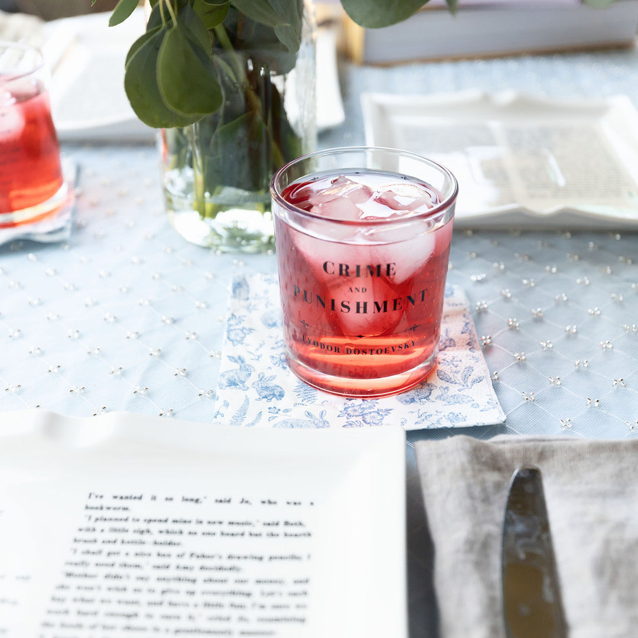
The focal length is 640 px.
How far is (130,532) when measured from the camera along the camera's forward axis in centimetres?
32

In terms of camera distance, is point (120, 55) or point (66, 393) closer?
point (66, 393)

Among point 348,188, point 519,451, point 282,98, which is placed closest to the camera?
point 519,451

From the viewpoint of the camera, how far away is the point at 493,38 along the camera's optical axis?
1.03m

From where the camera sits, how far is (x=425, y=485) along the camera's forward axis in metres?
0.33

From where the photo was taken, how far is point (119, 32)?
0.97 meters

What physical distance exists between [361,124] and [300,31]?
0.38m

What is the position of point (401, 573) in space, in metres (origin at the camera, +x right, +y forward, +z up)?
(0.04, 0.29, -0.11)

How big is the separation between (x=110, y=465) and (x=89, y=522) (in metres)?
0.04

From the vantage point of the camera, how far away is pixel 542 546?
30 cm

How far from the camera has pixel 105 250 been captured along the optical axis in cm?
61

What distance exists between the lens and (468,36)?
1018 mm

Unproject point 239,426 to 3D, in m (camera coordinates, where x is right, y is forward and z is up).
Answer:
(-0.05, 0.37, -0.06)

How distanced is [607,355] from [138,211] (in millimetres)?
465

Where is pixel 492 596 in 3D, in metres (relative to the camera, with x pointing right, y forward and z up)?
(0.08, 0.28, -0.12)

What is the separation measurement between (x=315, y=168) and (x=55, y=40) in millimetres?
716

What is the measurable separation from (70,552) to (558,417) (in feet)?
1.00

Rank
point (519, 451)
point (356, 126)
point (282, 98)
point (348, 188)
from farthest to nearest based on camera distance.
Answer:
point (356, 126)
point (282, 98)
point (348, 188)
point (519, 451)

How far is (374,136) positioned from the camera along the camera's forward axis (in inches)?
28.2

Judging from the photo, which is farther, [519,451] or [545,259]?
[545,259]

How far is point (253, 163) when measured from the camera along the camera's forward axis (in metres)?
0.52

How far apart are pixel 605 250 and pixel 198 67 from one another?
414 millimetres

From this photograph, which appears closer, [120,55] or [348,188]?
[348,188]
